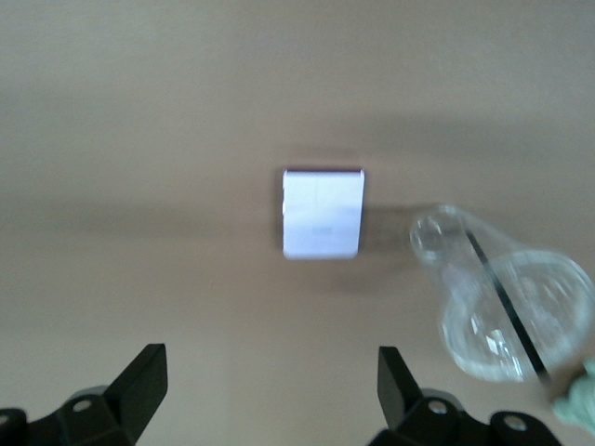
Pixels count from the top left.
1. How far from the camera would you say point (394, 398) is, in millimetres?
Approximately 121 millimetres.
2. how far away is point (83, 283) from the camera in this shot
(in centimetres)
It's 38.1 centimetres away.
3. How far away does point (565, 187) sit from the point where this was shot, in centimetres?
Approximately 35.2 centimetres.
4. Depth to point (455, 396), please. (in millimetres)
I'd say 458 millimetres.
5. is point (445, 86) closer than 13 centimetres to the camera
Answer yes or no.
no
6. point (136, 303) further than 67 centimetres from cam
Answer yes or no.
no
